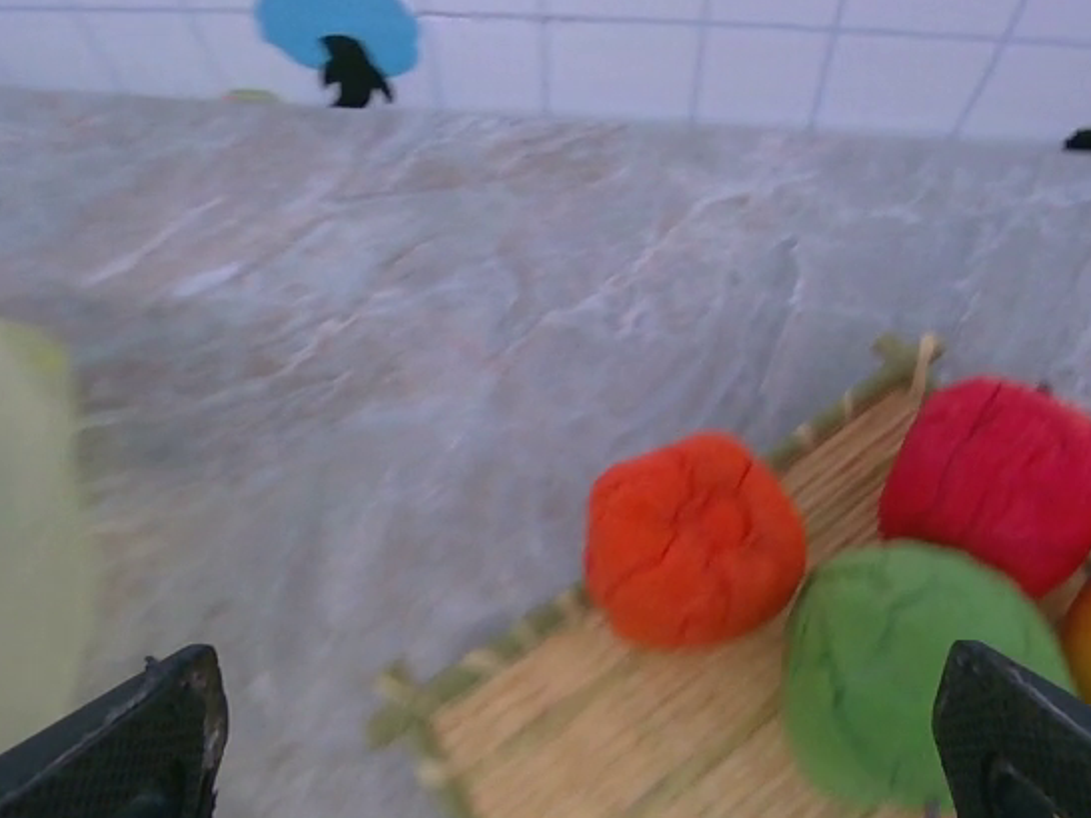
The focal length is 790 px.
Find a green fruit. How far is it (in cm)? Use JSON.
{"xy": [902, 671], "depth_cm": 17.4}
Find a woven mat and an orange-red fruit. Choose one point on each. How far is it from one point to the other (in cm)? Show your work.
Woven mat: pixel (688, 763), depth ≈ 22.5 cm
Orange-red fruit: pixel (692, 539), depth ≈ 20.5 cm
Gap in the image plane ≈ 6.8 cm
Depth gap = 22.5 − 20.5 = 2.0 cm
Distance = √(gap in the image plane² + depth gap²) = √(6.8² + 2.0²) = 7.1 cm
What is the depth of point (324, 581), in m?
0.27
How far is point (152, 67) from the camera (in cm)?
44.3
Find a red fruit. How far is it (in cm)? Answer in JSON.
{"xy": [1002, 479], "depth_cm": 20.3}
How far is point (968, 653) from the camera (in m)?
0.09
